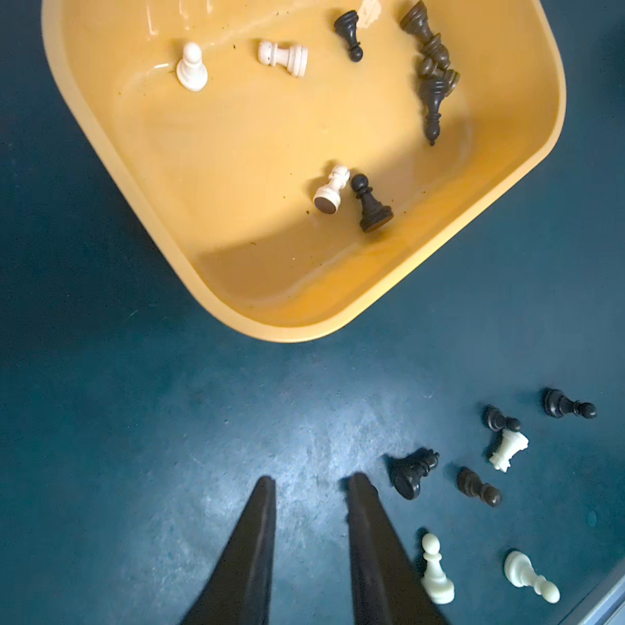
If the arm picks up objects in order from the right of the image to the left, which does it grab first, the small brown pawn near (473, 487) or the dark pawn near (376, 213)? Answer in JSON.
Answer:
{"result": "the small brown pawn"}
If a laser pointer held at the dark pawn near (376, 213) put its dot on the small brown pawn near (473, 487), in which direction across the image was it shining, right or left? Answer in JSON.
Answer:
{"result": "right"}
